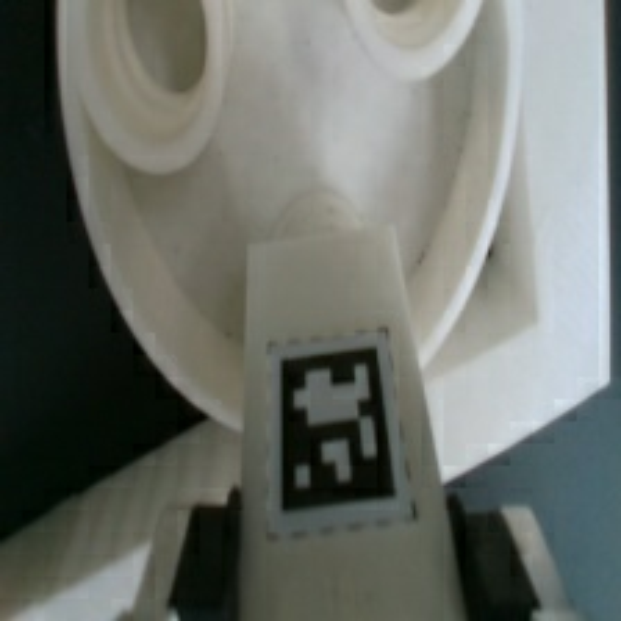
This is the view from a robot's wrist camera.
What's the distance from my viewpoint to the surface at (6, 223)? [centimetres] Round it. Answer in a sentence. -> I'd estimate 13cm.
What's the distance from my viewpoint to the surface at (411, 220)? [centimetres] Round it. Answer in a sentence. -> I'd estimate 13cm.
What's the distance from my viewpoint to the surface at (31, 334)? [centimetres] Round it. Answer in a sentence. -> I'd estimate 14cm.
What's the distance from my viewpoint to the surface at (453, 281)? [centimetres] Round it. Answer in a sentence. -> I'd estimate 12cm.
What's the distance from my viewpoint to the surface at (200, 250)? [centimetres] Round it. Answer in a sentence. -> I'd estimate 13cm.
